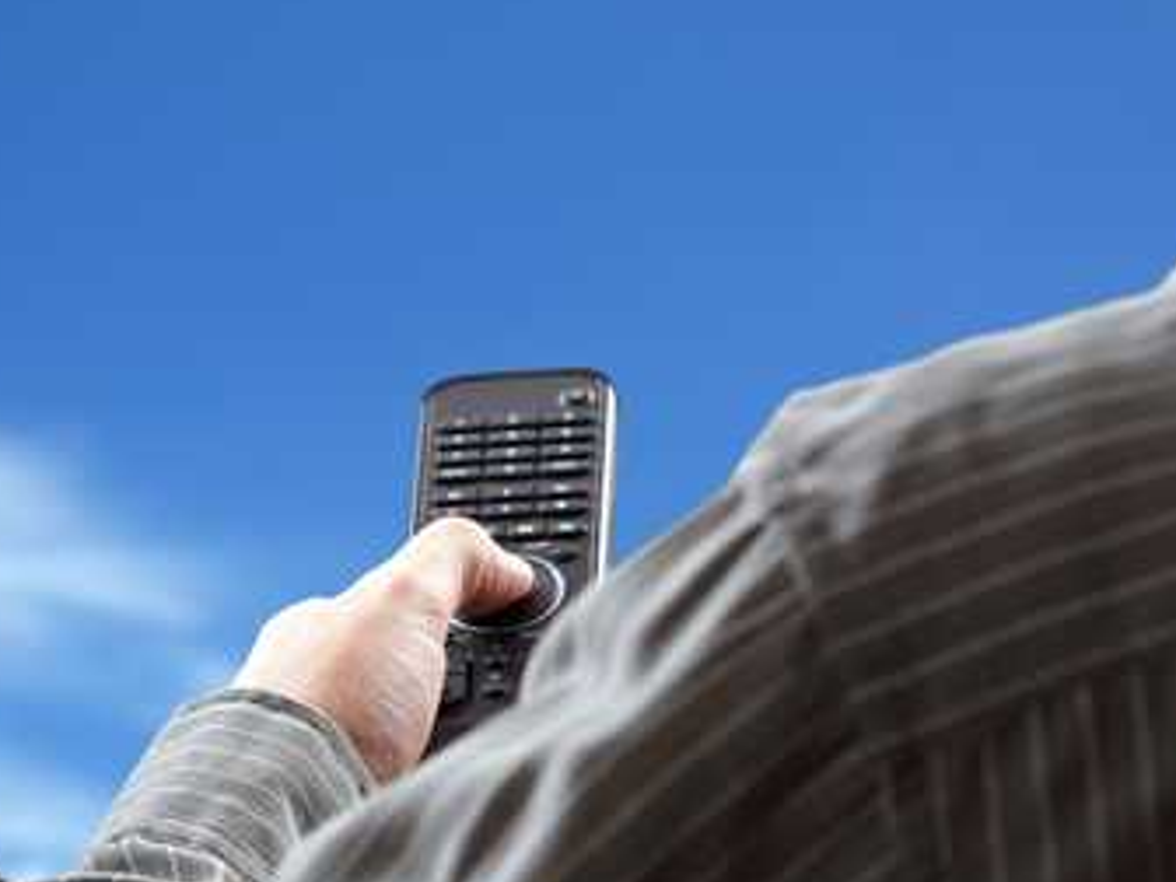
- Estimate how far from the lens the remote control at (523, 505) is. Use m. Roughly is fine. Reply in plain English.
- The remote control at (523, 505) sits about 2.1 m away.
